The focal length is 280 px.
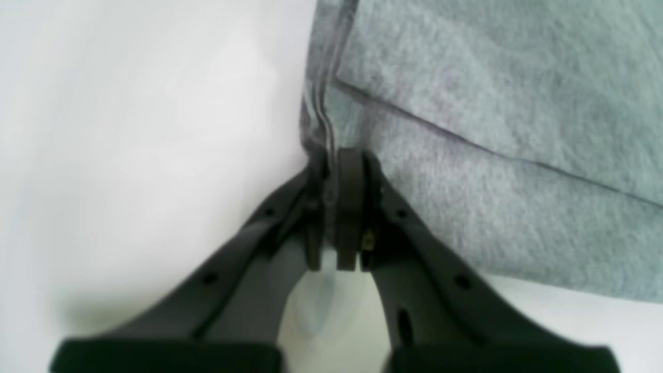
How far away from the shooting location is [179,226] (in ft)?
0.397

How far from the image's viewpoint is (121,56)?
0.438ft

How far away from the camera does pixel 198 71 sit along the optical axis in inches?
5.42

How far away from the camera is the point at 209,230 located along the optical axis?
0.402ft

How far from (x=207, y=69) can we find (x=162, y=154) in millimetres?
47

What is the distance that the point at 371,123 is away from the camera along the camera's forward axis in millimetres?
132

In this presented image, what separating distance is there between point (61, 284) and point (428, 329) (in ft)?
0.454

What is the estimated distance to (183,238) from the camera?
0.395 feet

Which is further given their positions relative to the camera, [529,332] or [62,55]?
[62,55]

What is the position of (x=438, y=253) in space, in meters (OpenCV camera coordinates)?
(0.026, 0.016, 0.072)

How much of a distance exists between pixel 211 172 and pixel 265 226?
2.46 inches

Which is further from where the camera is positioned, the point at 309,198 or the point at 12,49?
the point at 12,49

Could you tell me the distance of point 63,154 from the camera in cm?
12.1

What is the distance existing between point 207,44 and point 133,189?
0.079 meters

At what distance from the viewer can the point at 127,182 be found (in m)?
0.122

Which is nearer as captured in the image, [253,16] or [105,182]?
[105,182]

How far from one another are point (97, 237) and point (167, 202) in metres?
0.030

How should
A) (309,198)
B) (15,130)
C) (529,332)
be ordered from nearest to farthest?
1. (529,332)
2. (309,198)
3. (15,130)

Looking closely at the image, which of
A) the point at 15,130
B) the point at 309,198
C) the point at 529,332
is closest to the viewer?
the point at 529,332

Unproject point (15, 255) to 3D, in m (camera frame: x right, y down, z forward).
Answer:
(-0.128, 0.026, 0.109)

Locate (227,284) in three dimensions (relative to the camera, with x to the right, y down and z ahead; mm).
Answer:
(-24, 21, 62)

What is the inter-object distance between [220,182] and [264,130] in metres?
0.032

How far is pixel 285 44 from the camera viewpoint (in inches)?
5.78
